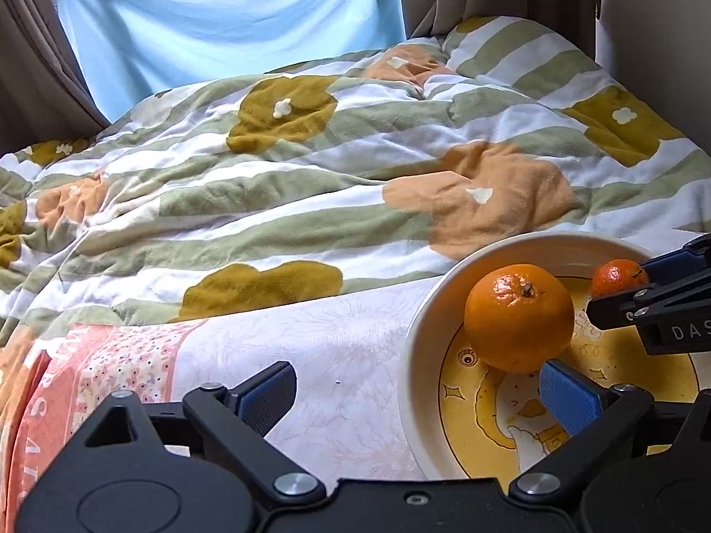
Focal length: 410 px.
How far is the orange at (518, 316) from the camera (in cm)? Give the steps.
Physical size ≈ 5.8 cm
Edges: (474, 350), (561, 284)
Size in the image = √((561 - 474)² + (350 - 284)²) = 109 px
Distance from the camera = focal length × physical size / size in the image = 410 × 5.8 / 109 = 21.8 cm
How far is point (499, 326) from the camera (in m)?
0.202
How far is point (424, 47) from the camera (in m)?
0.979
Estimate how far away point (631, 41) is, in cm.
91.0
